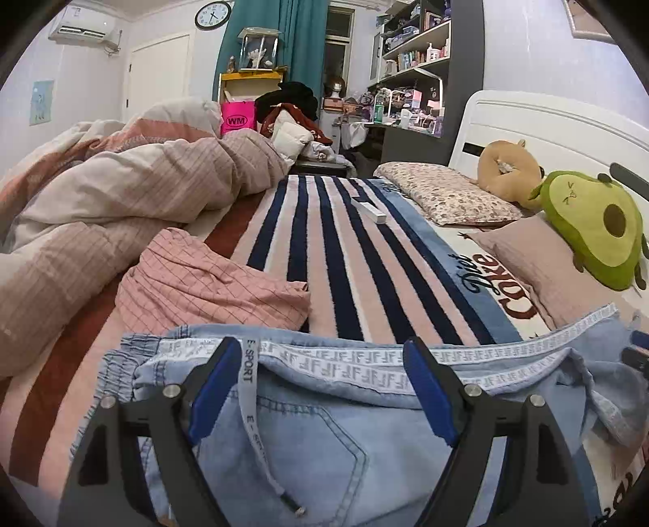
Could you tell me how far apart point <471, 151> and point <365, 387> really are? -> 1286 mm
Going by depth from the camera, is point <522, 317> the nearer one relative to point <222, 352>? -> No
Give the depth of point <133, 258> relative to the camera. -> 343 mm
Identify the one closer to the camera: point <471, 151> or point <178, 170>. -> Point <178, 170>
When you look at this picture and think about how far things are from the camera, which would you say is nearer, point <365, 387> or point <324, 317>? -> Point <365, 387>
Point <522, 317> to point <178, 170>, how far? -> 703 mm
